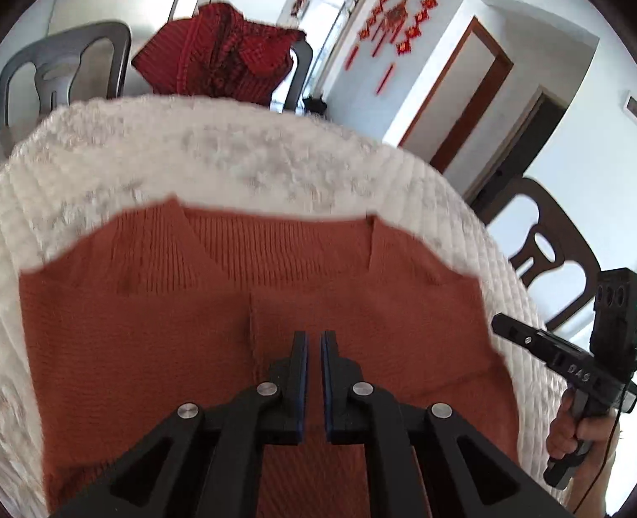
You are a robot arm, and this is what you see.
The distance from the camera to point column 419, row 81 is 182.3 centimeters.
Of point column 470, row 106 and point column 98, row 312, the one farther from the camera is point column 470, row 106.
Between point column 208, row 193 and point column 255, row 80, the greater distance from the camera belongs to point column 255, row 80.
